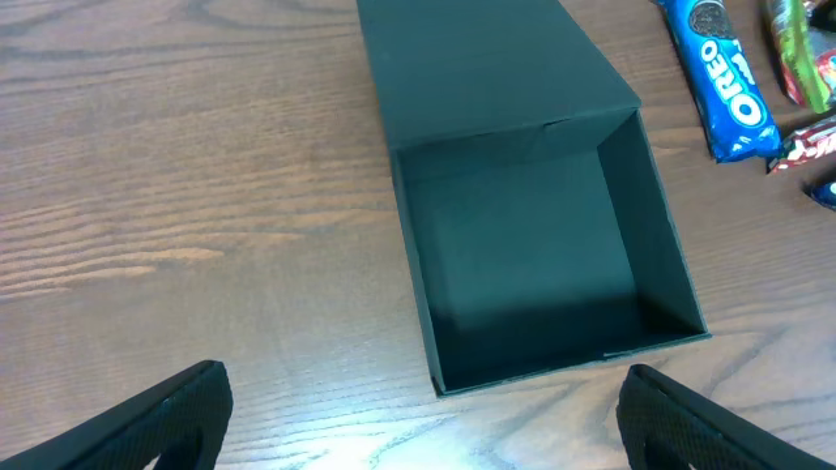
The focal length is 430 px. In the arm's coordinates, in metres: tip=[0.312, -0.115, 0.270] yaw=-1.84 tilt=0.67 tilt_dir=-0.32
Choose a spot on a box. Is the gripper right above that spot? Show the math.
Box: at (553, 286)
Going straight down, the gripper lands at: (406, 340)
Offset right in the picture ≈ 0.131 m
Offset up in the picture ≈ 0.048 m
Picture right, in the arm's axes = (cos(yaw), sin(yaw)) = (cos(-1.84), sin(-1.84)) = (-0.266, -0.964)
Picture up, in the arm's axes = (-sin(yaw), cos(yaw)) = (0.964, -0.266)
Move = offset right × picture right + offset up × picture up = 0.131 × (-0.266, -0.964) + 0.048 × (0.964, -0.266) = (0.011, -0.139) m
Target = tip + move = (0.312, -0.115) + (0.011, -0.139) = (0.323, -0.254) m
Length of the move = √(0.011² + (-0.139)²) = 0.139 m
Lined up (within 0.02 m)? 0.139 ≥ 0.02, so no
